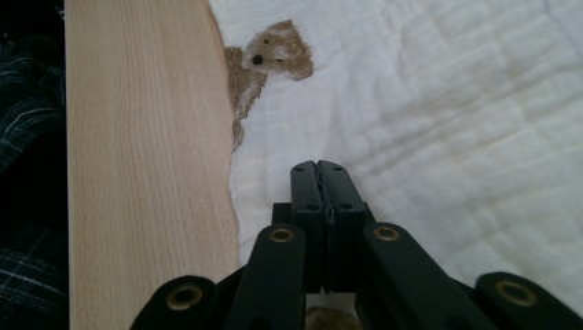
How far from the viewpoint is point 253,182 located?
0.382 feet

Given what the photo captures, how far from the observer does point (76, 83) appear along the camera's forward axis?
157mm

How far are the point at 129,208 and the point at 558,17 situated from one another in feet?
0.654

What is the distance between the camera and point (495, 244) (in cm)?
9.9

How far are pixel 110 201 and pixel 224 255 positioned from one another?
0.058 metres

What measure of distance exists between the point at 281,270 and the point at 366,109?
0.086 metres

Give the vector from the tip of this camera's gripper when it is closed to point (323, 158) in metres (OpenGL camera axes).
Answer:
(0.003, 0.009, 0.008)

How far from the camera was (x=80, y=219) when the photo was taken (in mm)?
127

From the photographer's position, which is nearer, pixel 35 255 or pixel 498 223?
pixel 498 223

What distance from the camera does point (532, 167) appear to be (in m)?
0.106

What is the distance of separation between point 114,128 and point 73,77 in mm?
47

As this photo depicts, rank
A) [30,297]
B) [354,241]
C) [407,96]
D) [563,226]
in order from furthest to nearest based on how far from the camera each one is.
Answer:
[30,297]
[407,96]
[563,226]
[354,241]

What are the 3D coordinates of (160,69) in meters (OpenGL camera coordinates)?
(-0.066, 0.048, -0.151)

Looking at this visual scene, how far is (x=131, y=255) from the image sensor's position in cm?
11.8

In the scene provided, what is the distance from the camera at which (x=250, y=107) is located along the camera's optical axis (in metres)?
0.134

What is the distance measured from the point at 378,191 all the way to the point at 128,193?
4.07 inches

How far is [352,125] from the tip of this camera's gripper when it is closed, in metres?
0.030

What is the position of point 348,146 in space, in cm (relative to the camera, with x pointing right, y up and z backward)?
(2.2, 0.7, -11.5)

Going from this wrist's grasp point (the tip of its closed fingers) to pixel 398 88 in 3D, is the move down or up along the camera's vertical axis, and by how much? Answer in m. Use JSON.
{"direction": "up", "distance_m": 0.038}

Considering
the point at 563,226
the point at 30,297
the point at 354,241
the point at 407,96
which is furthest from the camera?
the point at 30,297

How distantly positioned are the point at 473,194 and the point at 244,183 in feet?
0.280

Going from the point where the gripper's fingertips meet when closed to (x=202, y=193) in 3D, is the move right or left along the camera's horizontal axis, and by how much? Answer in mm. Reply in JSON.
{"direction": "left", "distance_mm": 45}

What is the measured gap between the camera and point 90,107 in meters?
0.149

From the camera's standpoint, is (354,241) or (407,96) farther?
(407,96)

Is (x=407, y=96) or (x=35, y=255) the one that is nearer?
(x=407, y=96)

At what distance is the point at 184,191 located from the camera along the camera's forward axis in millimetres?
124

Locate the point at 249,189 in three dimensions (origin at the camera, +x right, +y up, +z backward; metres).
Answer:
(-0.016, -0.010, -0.118)
